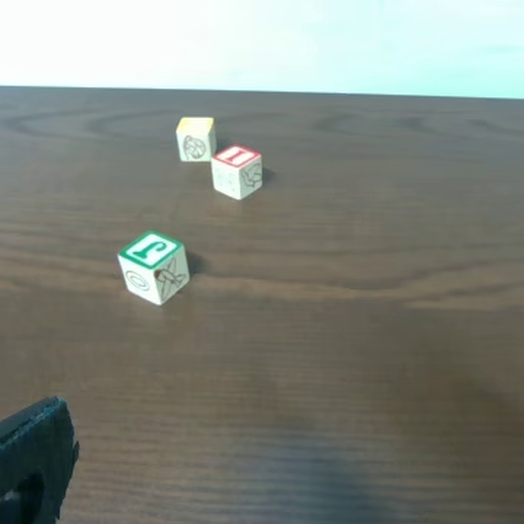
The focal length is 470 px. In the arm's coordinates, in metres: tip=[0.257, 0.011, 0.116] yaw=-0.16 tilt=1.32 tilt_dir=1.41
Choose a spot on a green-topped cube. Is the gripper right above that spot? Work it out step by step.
Green-topped cube: at (153, 268)
Spot straight below the gripper: below the picture
Error right in the picture ≈ -0.086 m
Error up in the picture ≈ 0.161 m
Picture right, in the arm's axes = (cos(yaw), sin(yaw)) = (cos(-0.16), sin(-0.16)) = (0.987, -0.159)
Picture up, in the arm's axes = (-sin(yaw), cos(yaw)) = (0.159, 0.987)
Move = error right · picture right + error up · picture up = -0.086 · (0.987, -0.159) + 0.161 · (0.159, 0.987) = (-0.059, 0.173) m
Goal = tip + move = (0.257, 0.011) + (-0.059, 0.173) = (0.198, 0.184) m
Distance to move = √((-0.059)² + 0.173²) = 0.183 m
Lined up (within 0.02 m)? 0.183 ≥ 0.02, so no
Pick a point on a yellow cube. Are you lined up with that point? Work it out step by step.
Yellow cube: at (195, 139)
Spot straight below the gripper: below the picture
Error right in the picture ≈ -0.090 m
Error up in the picture ≈ 0.340 m
Picture right, in the arm's axes = (cos(yaw), sin(yaw)) = (cos(-0.16), sin(-0.16)) = (0.987, -0.159)
Picture up, in the arm's axes = (-sin(yaw), cos(yaw)) = (0.159, 0.987)
Move = error right · picture right + error up · picture up = -0.090 · (0.987, -0.159) + 0.340 · (0.159, 0.987) = (-0.035, 0.350) m
Goal = tip + move = (0.257, 0.011) + (-0.035, 0.350) = (0.222, 0.361) m
Distance to move = √((-0.035)² + 0.350²) = 0.352 m
Lined up (within 0.02 m)? 0.352 ≥ 0.02, so no
